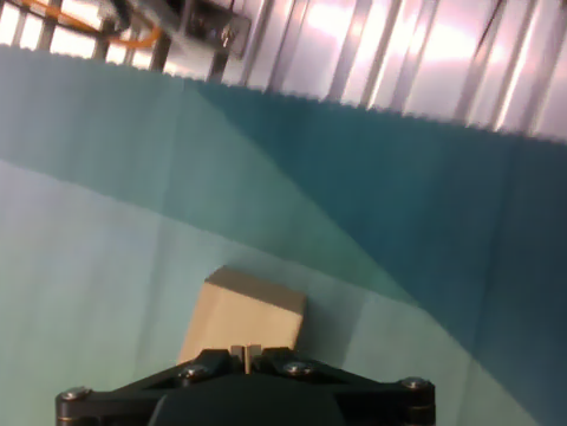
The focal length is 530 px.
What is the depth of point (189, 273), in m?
0.364
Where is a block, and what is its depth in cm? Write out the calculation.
Position in the image: (247, 309)
Opposite edges: (194, 312), (293, 345)
Apparent span = sqrt((293 - 194)^2 + (345 - 312)^2) = 104 px
Physical span ≈ 5.9 cm
Depth = focal length * physical span / apparent span = 530 * 5.9 / 104 = 30.1 cm
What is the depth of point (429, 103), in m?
0.343
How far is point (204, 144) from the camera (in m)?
0.359
